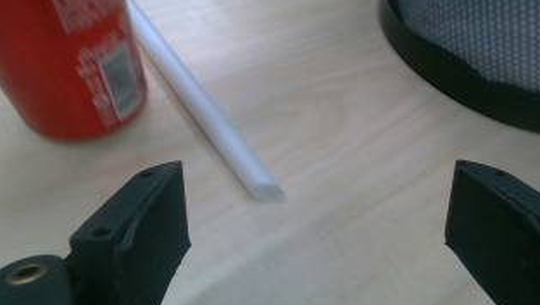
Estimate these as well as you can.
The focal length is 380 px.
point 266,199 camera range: 162 mm
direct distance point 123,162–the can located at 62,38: 57 mm
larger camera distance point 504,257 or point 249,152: Point 249,152
